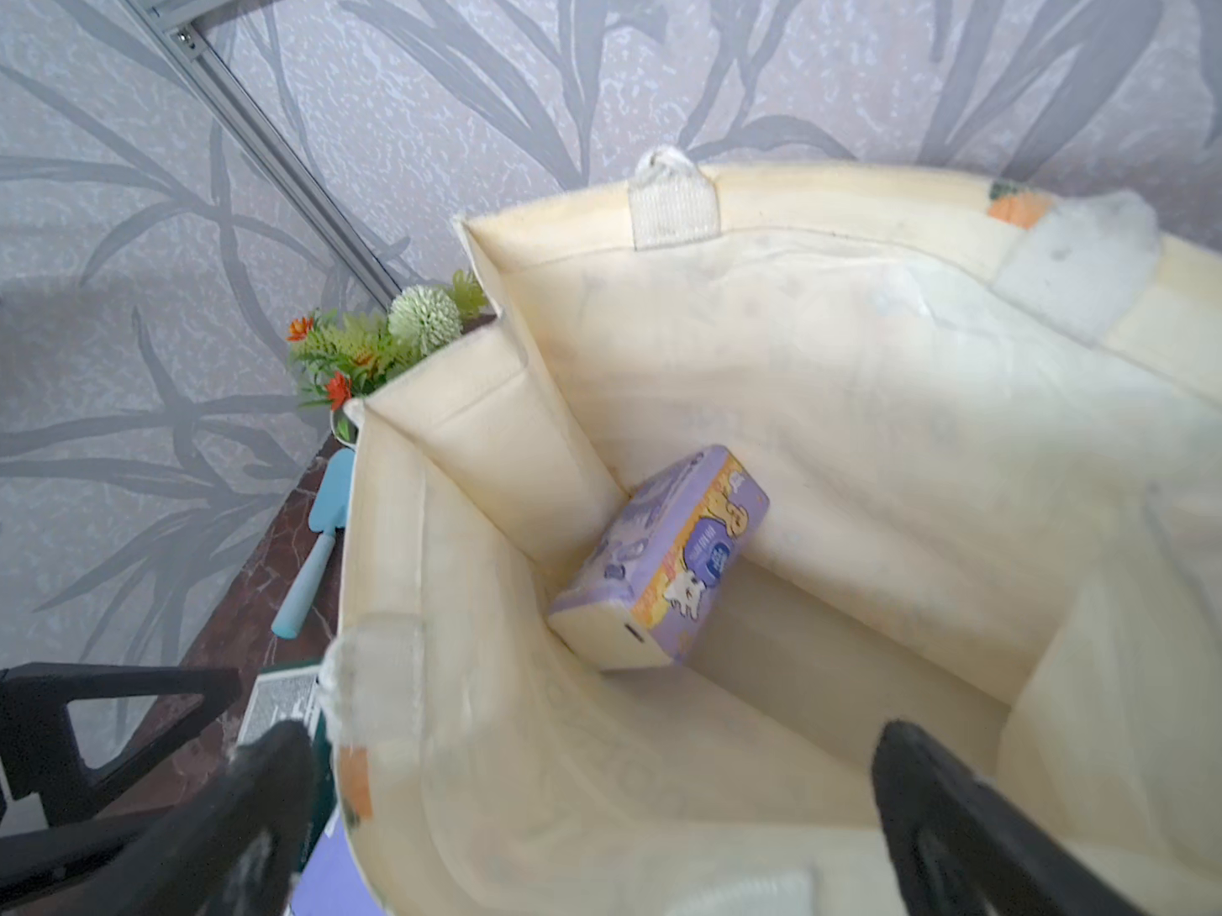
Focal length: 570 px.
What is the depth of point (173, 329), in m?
0.641
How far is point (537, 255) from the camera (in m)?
0.271
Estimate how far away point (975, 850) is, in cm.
7.1
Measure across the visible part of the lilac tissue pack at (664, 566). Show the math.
True size ≈ 15.6 cm
Edge pixels: (592, 664), (740, 464)
Size in pixels = sqrt((740 - 592)^2 + (664 - 464)^2) = 249 px
